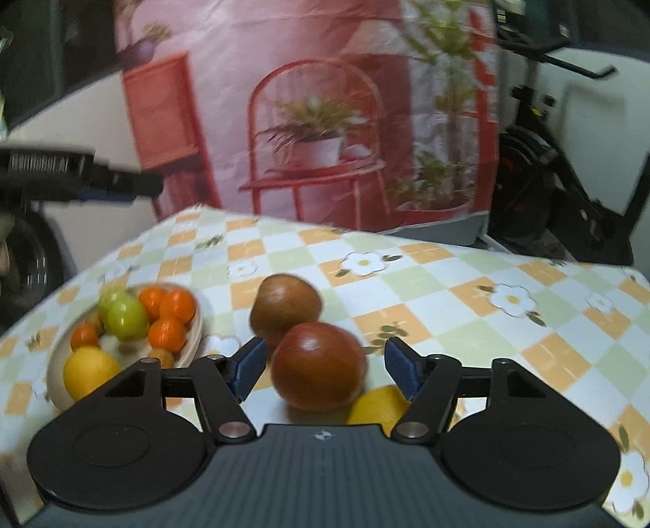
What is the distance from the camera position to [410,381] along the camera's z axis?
0.323 ft

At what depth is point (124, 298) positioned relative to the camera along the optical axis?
26.3 centimetres

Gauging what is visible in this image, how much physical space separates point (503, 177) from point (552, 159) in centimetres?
26.8

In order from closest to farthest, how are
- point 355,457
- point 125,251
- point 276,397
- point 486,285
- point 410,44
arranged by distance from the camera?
point 355,457 → point 276,397 → point 486,285 → point 125,251 → point 410,44

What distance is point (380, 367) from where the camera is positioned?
0.748ft

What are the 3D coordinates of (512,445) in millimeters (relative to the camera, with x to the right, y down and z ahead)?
(38, 36, 44)

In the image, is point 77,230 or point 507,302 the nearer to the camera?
point 507,302

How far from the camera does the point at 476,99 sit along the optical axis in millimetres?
863

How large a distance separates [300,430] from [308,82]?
0.876 meters

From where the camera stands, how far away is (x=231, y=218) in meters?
0.545

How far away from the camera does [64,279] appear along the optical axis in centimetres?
102.5

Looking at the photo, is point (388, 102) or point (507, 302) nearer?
point (507, 302)

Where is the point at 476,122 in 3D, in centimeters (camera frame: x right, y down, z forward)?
(55.4, -52.7, 90.8)

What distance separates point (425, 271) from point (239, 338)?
8.44 inches

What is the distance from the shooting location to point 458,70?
31.47 inches

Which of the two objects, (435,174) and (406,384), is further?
(435,174)

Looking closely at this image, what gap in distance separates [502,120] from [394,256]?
3.438ft

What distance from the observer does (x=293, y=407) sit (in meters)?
0.205

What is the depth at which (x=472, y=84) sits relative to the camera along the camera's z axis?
0.832 m

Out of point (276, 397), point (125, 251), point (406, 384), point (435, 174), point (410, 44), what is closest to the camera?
point (406, 384)

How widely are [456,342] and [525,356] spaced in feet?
0.212

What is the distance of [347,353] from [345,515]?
5.92 inches

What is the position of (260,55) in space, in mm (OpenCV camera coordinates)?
(-170, -575, 662)
